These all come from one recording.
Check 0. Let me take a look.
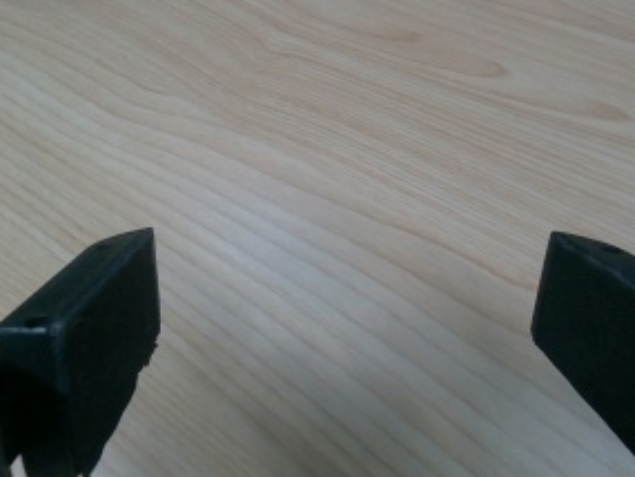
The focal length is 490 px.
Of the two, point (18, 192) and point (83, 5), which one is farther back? Point (83, 5).
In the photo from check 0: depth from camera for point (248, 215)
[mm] Around 164 millimetres.
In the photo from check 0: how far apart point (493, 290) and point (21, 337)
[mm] Around 127 millimetres.
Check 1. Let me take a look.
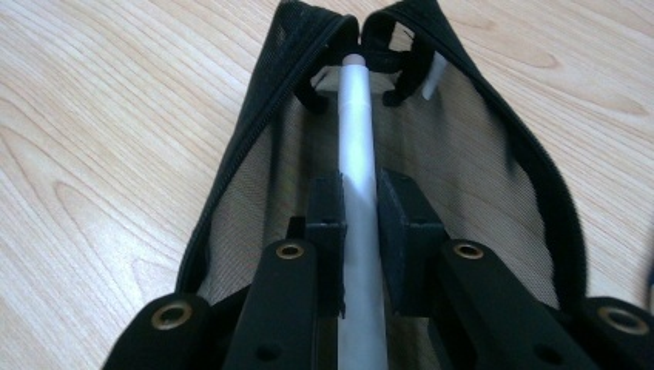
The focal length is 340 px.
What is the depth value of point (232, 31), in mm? Around 196 millimetres.
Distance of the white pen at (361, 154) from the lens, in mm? Around 118 millimetres.
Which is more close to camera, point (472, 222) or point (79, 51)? Point (472, 222).
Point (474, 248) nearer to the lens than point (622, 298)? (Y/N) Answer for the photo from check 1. Y.
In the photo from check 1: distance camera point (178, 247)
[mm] Around 153 millimetres.
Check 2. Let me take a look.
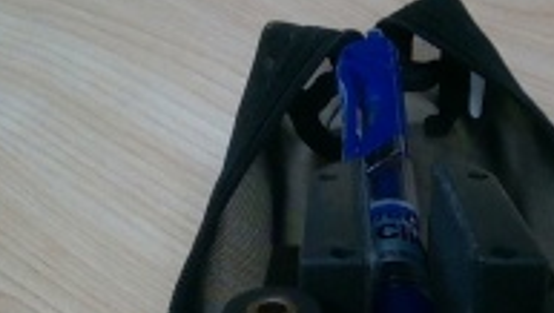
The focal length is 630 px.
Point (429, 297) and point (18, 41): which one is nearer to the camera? Point (429, 297).
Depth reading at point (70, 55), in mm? Around 301 millimetres.
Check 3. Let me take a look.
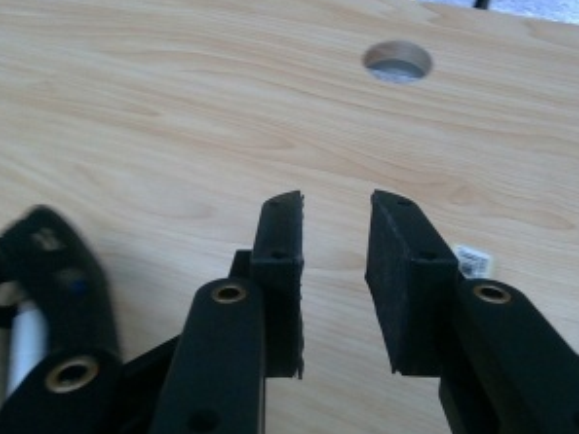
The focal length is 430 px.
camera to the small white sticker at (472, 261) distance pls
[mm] Around 200 millimetres.
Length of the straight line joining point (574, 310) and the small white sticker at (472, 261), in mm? Around 53 millimetres.
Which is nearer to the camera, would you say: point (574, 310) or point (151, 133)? Point (574, 310).
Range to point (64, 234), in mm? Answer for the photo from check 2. Around 243 millimetres.
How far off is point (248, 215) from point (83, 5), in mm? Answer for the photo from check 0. Around 162 millimetres.
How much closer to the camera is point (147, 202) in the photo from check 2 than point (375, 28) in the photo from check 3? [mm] 87 millimetres.
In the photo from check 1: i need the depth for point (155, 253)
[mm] Around 152 millimetres.
